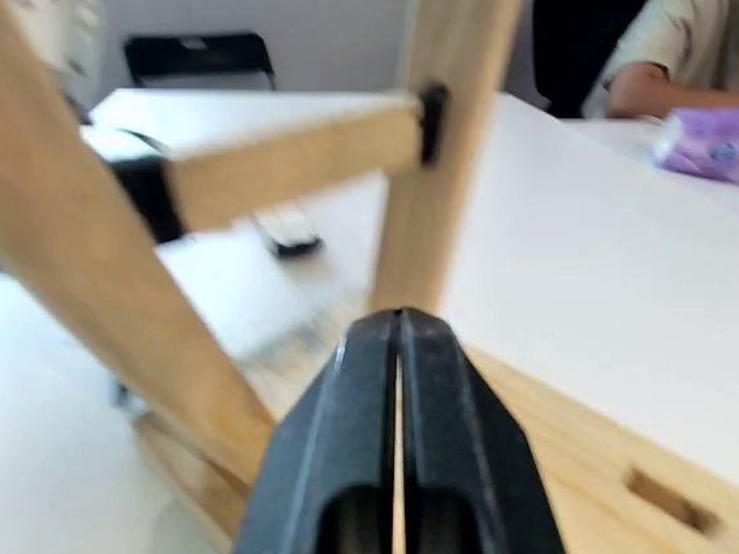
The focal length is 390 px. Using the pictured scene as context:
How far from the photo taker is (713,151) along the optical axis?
0.487 meters

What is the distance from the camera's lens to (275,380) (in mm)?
196

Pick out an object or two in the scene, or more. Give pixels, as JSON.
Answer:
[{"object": "crossbar", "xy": [292, 159]}]

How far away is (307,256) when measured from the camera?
29.9 cm

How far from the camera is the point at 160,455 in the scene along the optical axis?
16.3 centimetres

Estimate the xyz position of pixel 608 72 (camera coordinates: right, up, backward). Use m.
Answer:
(0.478, 0.408, -0.805)

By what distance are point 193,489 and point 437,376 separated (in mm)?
134

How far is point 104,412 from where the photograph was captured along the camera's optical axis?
0.608 ft

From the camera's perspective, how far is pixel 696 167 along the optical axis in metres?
0.498

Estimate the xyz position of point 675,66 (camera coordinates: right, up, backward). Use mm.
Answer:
(590, 404, -765)

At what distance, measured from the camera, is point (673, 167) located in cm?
50.1

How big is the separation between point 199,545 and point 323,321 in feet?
0.395

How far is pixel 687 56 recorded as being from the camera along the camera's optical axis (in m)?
0.789
